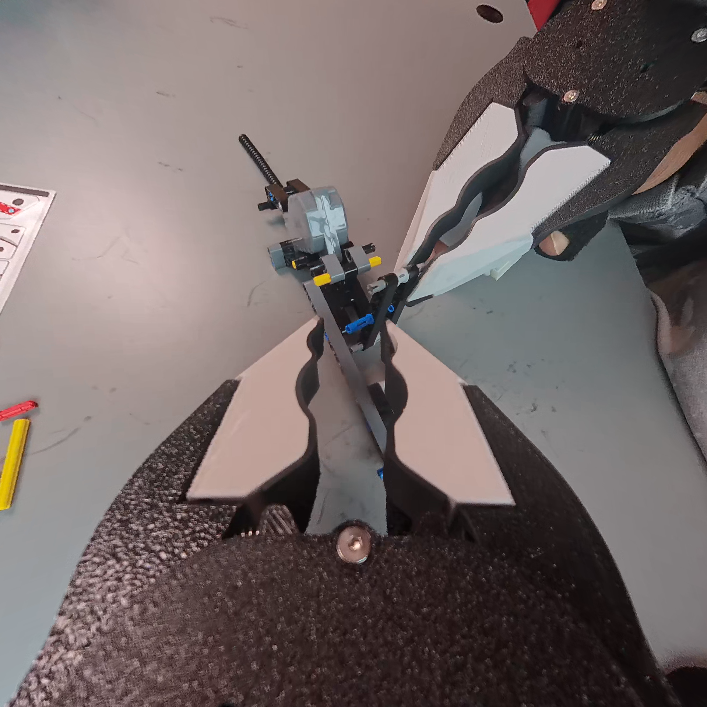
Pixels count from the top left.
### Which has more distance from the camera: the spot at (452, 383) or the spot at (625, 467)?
The spot at (625, 467), it's more distant.

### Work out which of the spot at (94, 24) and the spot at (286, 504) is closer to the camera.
The spot at (286, 504), I think.

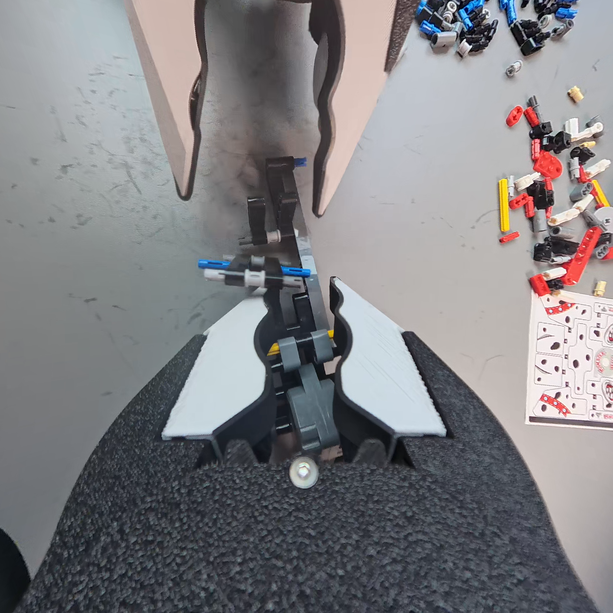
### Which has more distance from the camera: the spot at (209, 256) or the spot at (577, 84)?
The spot at (577, 84), it's more distant.

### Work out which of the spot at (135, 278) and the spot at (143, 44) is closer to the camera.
The spot at (143, 44), I think.

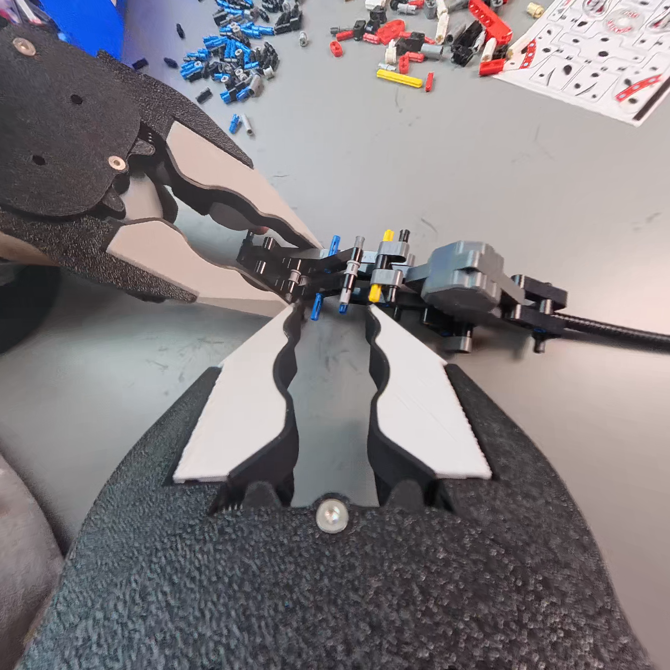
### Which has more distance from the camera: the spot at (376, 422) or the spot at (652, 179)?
The spot at (652, 179), it's more distant.

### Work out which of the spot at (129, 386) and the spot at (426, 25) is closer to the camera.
The spot at (129, 386), I think.

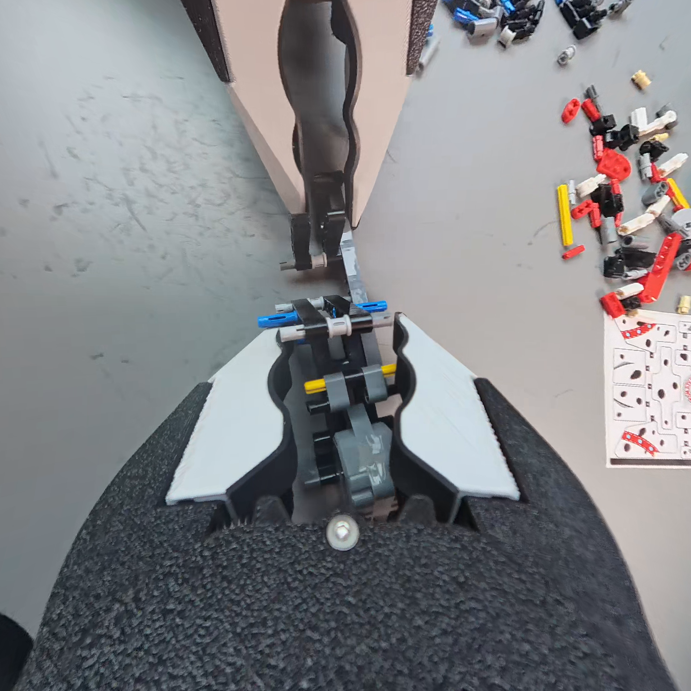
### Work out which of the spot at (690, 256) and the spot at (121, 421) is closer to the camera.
The spot at (121, 421), I think.

